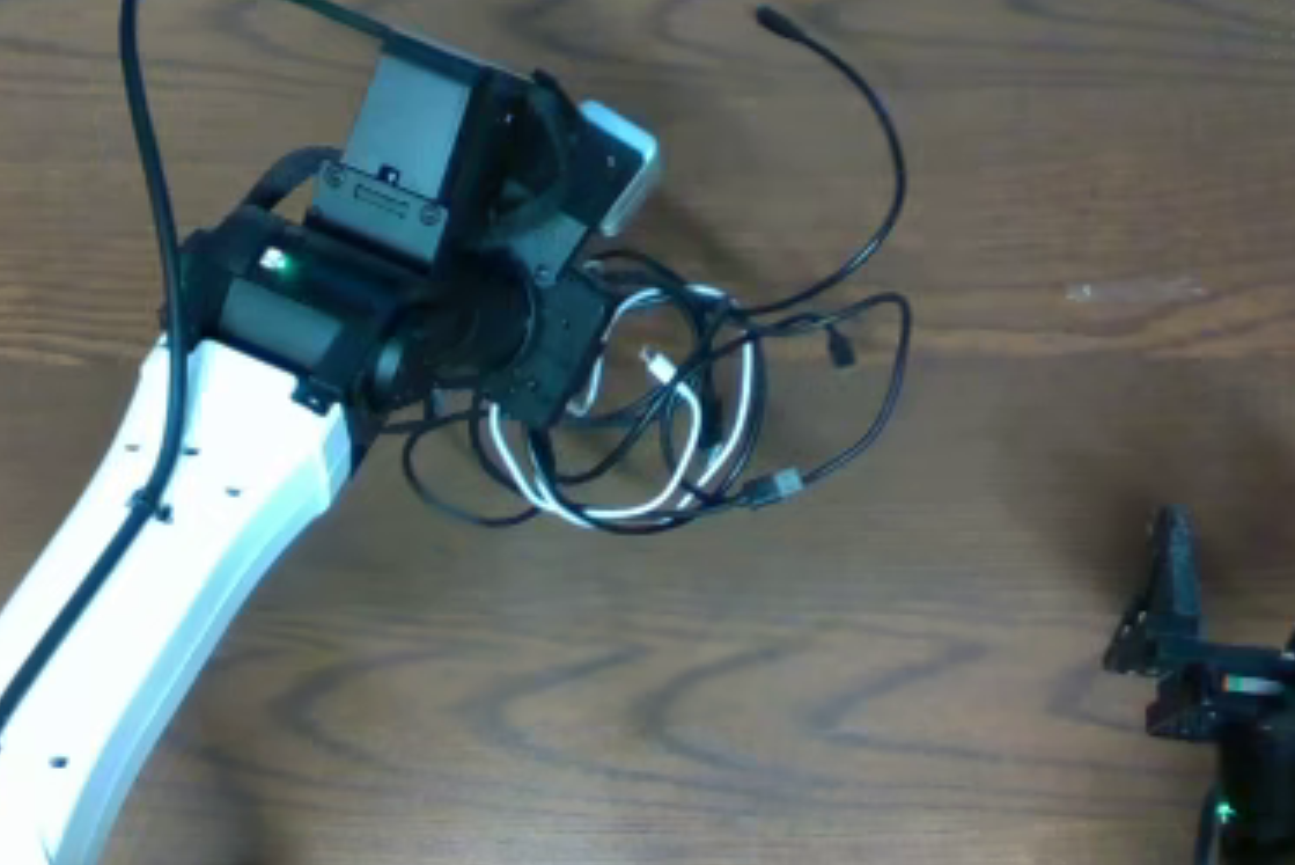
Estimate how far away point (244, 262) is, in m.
0.509
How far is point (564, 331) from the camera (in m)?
0.660
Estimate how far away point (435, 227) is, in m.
0.550
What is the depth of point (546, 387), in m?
0.665
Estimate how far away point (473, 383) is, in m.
0.681
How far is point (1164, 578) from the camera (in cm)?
70.6
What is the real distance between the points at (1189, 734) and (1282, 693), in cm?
6.1
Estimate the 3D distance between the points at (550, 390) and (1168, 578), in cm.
29.0
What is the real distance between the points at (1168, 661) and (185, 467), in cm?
45.4
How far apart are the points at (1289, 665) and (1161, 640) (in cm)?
5.4
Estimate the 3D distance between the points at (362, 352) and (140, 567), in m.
0.096
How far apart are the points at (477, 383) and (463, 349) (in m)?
0.069
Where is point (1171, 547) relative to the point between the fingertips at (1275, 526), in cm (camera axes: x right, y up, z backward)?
-5.7, -0.9, 2.1
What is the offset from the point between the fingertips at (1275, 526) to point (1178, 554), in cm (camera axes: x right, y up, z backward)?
-5.6, -1.2, 2.5
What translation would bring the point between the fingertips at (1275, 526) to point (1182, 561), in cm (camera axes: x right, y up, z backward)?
-5.5, -1.4, 2.8
